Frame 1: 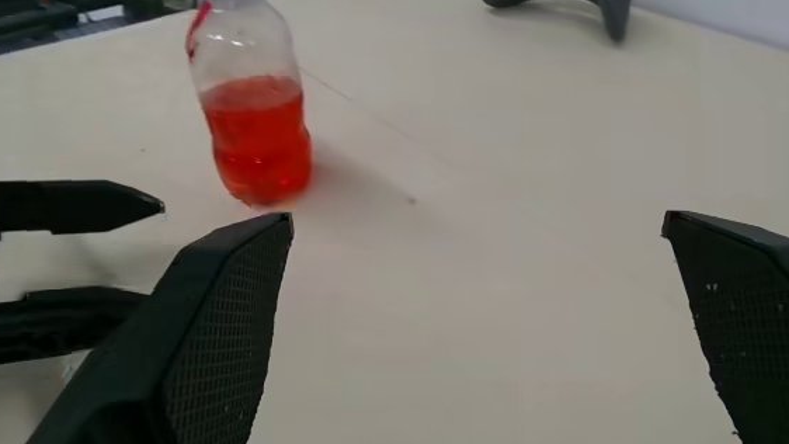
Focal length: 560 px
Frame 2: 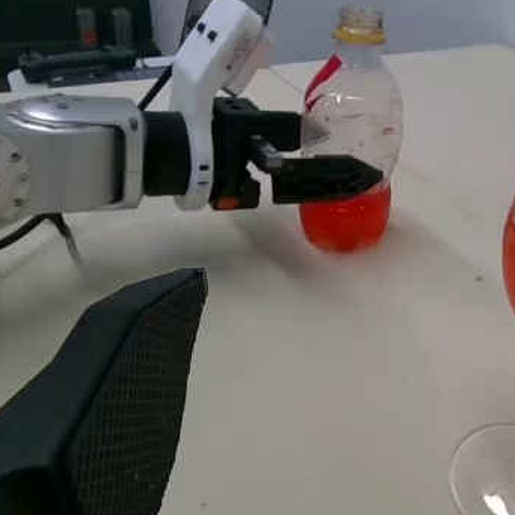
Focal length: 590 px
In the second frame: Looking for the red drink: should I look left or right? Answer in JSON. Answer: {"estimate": "right"}
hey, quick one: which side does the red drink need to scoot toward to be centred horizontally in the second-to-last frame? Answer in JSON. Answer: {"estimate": "right"}
